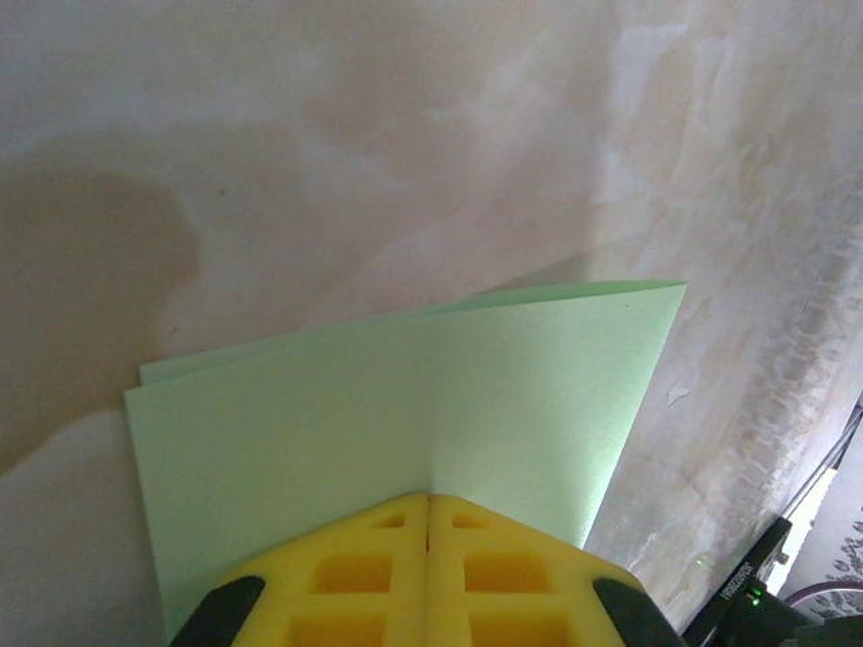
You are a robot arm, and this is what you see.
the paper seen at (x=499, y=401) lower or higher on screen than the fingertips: higher
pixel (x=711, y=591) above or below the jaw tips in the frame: below
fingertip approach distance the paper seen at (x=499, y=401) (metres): 0.009
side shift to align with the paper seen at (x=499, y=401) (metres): right: 0.013
